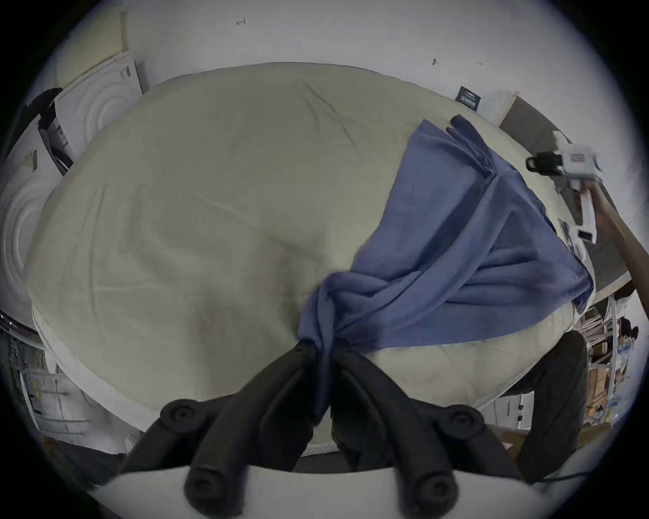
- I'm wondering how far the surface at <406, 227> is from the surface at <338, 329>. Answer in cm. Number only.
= 9.9
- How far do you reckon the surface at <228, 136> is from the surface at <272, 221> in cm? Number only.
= 14.9
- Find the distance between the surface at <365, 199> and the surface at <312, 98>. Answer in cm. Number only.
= 25.2
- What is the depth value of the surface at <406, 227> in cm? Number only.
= 15.0
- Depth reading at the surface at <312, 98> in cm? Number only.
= 25.4
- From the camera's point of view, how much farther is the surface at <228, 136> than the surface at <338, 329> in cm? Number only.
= 6.1
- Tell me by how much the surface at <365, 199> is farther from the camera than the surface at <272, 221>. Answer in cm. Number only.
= 2.1
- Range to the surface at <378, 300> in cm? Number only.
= 12.3
